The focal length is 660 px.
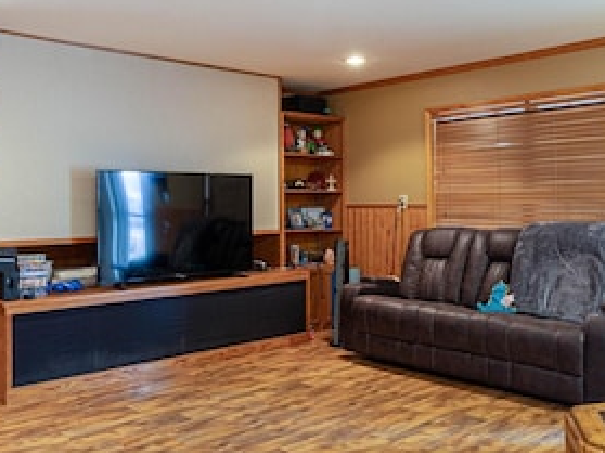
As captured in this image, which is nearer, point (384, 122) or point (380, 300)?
point (380, 300)

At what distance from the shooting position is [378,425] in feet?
12.1

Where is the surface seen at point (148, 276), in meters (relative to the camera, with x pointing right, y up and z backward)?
(-1.15, -0.37, -4.87)

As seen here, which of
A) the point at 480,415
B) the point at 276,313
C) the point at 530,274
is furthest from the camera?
the point at 276,313

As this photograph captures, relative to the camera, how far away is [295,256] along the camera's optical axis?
654cm

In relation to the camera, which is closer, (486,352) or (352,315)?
(486,352)

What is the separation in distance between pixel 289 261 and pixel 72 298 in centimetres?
260

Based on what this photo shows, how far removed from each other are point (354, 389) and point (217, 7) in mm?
2566

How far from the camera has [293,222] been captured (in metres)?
6.59

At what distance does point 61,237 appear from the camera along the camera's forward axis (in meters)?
4.62

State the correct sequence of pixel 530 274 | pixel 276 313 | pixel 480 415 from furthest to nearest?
1. pixel 276 313
2. pixel 530 274
3. pixel 480 415

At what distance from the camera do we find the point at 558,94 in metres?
5.05

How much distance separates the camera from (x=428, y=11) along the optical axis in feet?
13.2

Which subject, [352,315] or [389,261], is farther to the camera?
[389,261]

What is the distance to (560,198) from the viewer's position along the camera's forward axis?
16.8 feet

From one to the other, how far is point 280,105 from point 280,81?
0.22 meters

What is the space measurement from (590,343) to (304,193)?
3.35 metres

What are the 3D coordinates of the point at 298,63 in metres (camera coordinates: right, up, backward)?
(-0.04, 1.36, -5.45)

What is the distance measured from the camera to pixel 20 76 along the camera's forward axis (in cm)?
436

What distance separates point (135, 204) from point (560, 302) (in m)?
3.03

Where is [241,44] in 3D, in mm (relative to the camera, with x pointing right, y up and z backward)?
(-448, 1334, -4755)

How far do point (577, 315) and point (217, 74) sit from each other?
11.0 feet

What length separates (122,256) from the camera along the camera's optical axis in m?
4.74
